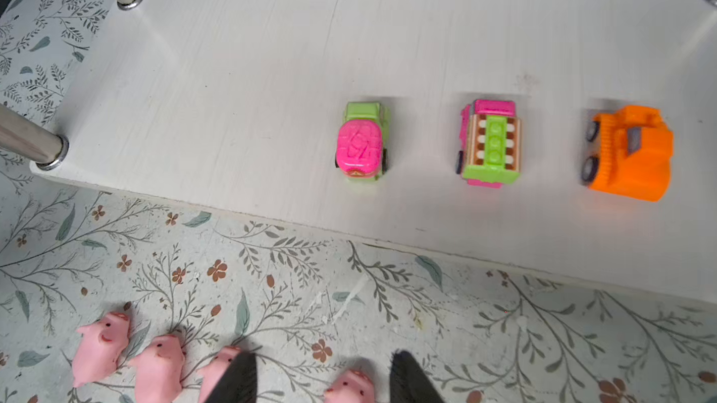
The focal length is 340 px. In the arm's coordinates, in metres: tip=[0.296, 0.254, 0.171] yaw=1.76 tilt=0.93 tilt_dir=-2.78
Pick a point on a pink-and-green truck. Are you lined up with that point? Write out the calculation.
Pink-and-green truck: pixel (490, 144)
Going straight down, the gripper lands at: (374, 356)
Offset right in the image ≈ 0.073 m
Offset up in the image ≈ 0.091 m
Image right, in the arm's axes = (cos(yaw), sin(yaw)) = (cos(1.76), sin(1.76)) = (-0.188, 0.982)
Image up, in the arm's axes = (-sin(yaw), cos(yaw)) = (-0.982, -0.188)
Move = offset right × image right + offset up × image up = 0.073 × (-0.188, 0.982) + 0.091 × (-0.982, -0.188) = (-0.103, 0.055) m
New position = tip + move = (0.296, 0.254) + (-0.103, 0.055) = (0.193, 0.309) m
Length of the move = √((-0.103)² + 0.055²) = 0.117 m
Lined up (within 0.02 m)? 0.117 ≥ 0.02, so no
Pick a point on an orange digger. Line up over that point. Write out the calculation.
Orange digger: pixel (628, 154)
Going straight down, the gripper lands at: (374, 356)
Offset right in the image ≈ 0.134 m
Offset up in the image ≈ 0.081 m
Image right, in the arm's axes = (cos(yaw), sin(yaw)) = (cos(1.76), sin(1.76)) = (-0.188, 0.982)
Image up, in the arm's axes = (-sin(yaw), cos(yaw)) = (-0.982, -0.188)
Move = offset right × image right + offset up × image up = 0.134 × (-0.188, 0.982) + 0.081 × (-0.982, -0.188) = (-0.105, 0.116) m
New position = tip + move = (0.296, 0.254) + (-0.105, 0.116) = (0.191, 0.370) m
Length of the move = √((-0.105)² + 0.116²) = 0.156 m
Lined up before the move (within 0.02 m)? 0.156 ≥ 0.02, so no
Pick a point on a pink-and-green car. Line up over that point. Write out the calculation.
Pink-and-green car: pixel (362, 144)
Going straight down, the gripper lands at: (374, 356)
Offset right in the image ≈ 0.010 m (measured in the arm's xy plane; from this camera angle, the point appears left of the landing spot)
Offset up in the image ≈ 0.099 m
Image right, in the arm's axes = (cos(yaw), sin(yaw)) = (cos(1.76), sin(1.76)) = (-0.188, 0.982)
Image up, in the arm's axes = (-sin(yaw), cos(yaw)) = (-0.982, -0.188)
Move = offset right × image right + offset up × image up = 0.010 × (-0.188, 0.982) + 0.099 × (-0.982, -0.188) = (-0.099, -0.009) m
New position = tip + move = (0.296, 0.254) + (-0.099, -0.009) = (0.197, 0.245) m
Length of the move = √((-0.099)² + (-0.009)²) = 0.099 m
Lined up before the move (within 0.02 m)? 0.099 ≥ 0.02, so no
